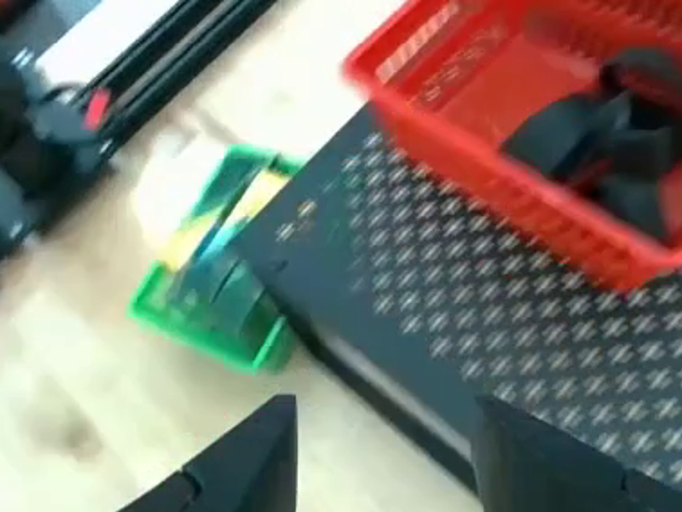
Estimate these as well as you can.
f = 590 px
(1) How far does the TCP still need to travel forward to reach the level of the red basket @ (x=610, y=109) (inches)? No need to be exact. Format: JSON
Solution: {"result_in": 6}
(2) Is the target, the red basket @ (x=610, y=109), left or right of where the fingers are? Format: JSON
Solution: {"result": "right"}
